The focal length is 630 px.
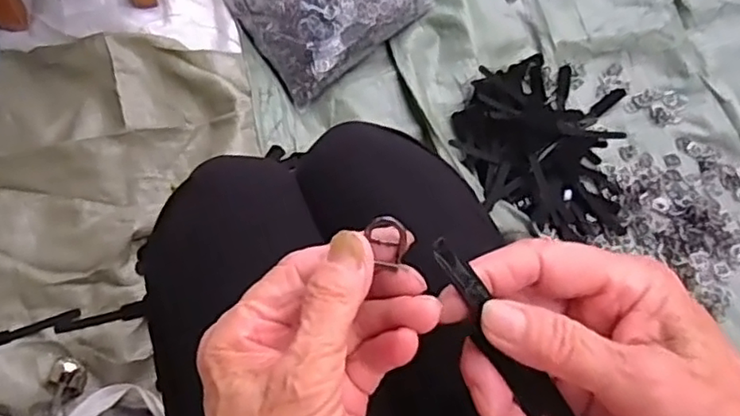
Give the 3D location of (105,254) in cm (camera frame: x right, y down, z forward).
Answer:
(-32.0, 5.6, 74.4)

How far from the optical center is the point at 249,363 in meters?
0.243

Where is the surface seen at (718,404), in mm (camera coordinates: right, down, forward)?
(117, 66, 233)

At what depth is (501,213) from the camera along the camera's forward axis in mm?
810

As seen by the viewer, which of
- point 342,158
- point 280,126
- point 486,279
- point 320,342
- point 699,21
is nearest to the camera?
point 320,342

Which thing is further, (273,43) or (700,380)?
(273,43)

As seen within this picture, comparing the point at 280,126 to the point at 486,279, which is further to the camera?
the point at 280,126

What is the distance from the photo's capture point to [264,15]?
2.697 feet

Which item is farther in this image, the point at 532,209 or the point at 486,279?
the point at 532,209

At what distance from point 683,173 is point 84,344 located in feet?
2.537

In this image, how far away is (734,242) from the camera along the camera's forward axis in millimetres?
837

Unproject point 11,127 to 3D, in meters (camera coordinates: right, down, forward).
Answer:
(-0.470, -0.105, 0.785)

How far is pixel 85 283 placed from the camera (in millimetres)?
737

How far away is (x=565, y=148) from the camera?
0.817 m

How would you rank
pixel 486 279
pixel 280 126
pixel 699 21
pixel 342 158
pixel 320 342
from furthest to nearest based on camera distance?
pixel 699 21
pixel 280 126
pixel 342 158
pixel 486 279
pixel 320 342

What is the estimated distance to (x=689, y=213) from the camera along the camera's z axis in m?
0.841

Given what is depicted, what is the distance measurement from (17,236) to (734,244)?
34.95 inches

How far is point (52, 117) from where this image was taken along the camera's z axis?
0.795 m

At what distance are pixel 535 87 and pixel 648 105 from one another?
15.6 centimetres

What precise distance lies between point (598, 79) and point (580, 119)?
0.264 feet

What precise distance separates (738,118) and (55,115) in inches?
35.47

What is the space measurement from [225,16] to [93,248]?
14.15 inches

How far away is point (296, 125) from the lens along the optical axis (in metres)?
0.806
